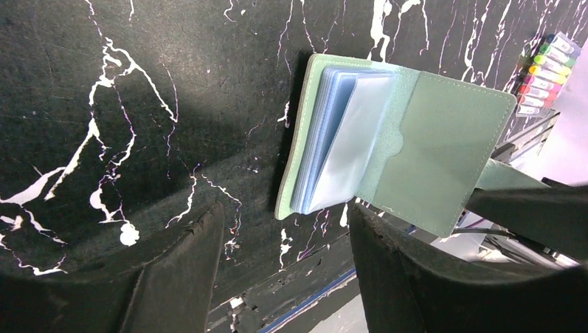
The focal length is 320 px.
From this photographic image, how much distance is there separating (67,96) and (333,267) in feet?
0.858

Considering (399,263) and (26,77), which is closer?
(399,263)

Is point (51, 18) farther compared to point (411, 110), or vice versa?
point (411, 110)

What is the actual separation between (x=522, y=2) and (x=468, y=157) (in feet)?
0.727

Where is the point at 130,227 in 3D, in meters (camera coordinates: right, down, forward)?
(-0.078, 0.029, 0.151)

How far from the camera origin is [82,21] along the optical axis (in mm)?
105

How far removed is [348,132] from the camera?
196 mm

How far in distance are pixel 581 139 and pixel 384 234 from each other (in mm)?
706

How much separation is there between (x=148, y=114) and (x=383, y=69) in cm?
14.8

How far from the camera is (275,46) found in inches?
6.17

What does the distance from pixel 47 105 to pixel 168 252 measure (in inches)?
2.90

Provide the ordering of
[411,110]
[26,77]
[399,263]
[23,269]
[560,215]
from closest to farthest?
[399,263] → [26,77] → [23,269] → [560,215] → [411,110]

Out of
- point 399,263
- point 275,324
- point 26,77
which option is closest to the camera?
point 399,263

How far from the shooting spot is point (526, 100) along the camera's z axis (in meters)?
0.415

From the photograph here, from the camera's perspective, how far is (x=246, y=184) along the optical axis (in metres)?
0.187

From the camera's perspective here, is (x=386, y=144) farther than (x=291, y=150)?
Yes

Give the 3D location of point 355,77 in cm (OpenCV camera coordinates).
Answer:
(3.5, -5.0, 18.1)

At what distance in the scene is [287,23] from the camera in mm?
155

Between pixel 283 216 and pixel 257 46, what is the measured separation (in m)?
0.112

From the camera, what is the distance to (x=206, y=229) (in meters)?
0.117

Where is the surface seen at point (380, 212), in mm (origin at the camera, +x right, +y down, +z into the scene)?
(88, 46, 324)

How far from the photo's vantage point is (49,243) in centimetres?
13.0

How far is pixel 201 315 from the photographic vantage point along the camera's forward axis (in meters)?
0.112
